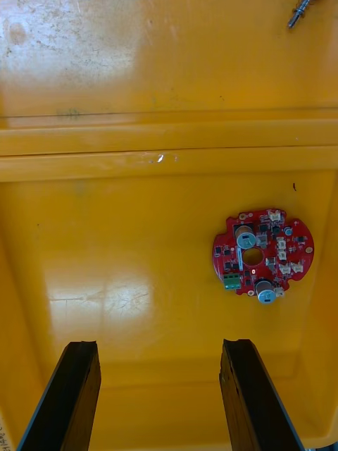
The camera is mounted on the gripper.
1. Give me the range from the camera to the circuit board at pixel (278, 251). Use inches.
about 9.8 in
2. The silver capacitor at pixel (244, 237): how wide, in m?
about 0.016 m
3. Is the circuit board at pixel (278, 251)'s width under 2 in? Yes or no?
no
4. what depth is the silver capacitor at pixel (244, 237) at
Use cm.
about 23.4 cm
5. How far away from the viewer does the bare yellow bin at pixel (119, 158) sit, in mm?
about 164 mm
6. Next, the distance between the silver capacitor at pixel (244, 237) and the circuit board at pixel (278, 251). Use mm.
about 40 mm
